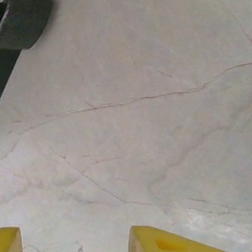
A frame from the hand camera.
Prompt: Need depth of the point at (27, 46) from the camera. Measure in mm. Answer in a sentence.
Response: In this image, the depth of the point at (27, 46) is roughly 199 millimeters.

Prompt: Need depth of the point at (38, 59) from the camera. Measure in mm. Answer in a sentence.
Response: The point at (38, 59) sits 212 millimeters from the camera.

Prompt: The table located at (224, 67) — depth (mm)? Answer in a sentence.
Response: The range from the camera to the table located at (224, 67) is 154 millimeters.

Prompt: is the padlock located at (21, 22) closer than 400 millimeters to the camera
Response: Yes

